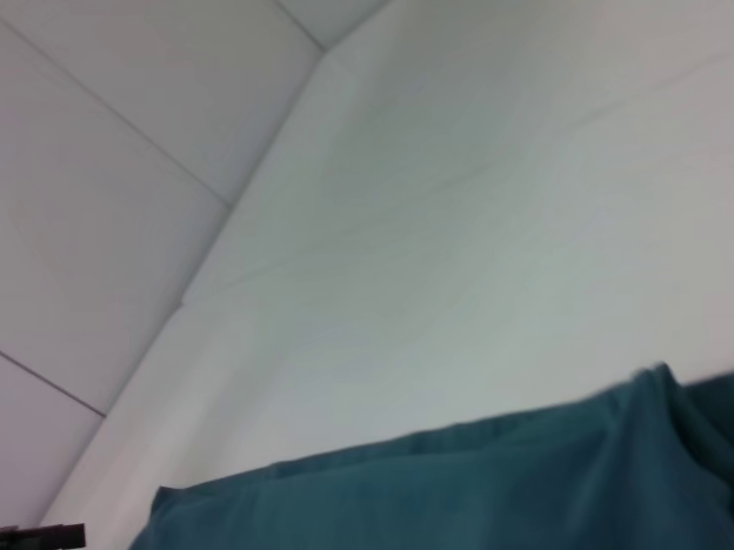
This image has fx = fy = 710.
Which is the more faraway one, point (46, 84) or point (194, 484)?
A: point (194, 484)
B: point (46, 84)
Answer:
B
Point (42, 274) vs point (462, 413): is the first one farther from the camera?
A: No
B: Yes
Answer:
B
Which sits closer to the camera, point (306, 147) or point (665, 350), in this frame?
A: point (306, 147)
B: point (665, 350)
Answer:
B
Give me the depth of point (472, 182).
A: 123.4 cm
B: 58.3 cm
Answer:
B
What's the spatial distance between point (472, 182) and point (42, 274)?
A: 103.8 cm
B: 39.3 cm
C: 63.9 cm
Answer:
C
